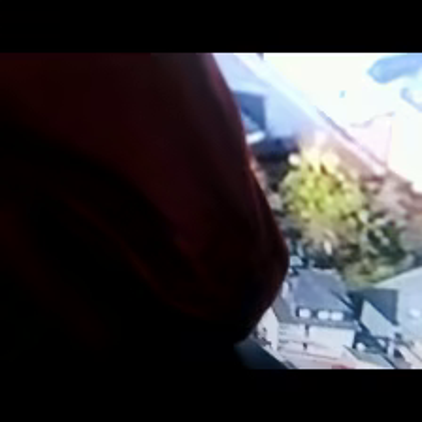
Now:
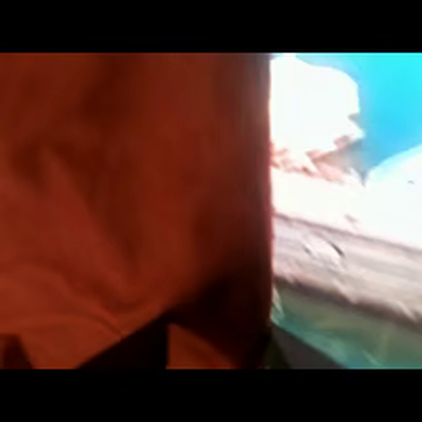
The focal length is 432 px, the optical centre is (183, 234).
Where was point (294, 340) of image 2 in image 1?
on the gripper
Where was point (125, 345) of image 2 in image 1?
on the gripper
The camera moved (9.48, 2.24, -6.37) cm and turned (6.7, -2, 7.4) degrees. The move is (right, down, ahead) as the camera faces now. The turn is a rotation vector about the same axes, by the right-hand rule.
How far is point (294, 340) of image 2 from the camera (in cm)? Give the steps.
Same point in image 1: it moves with the camera, so can't triangulate
Estimated depth ≈ 13.9 cm
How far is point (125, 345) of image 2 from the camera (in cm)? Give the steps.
Same point in image 1: it moves with the camera, so can't triangulate
Estimated depth ≈ 12.7 cm
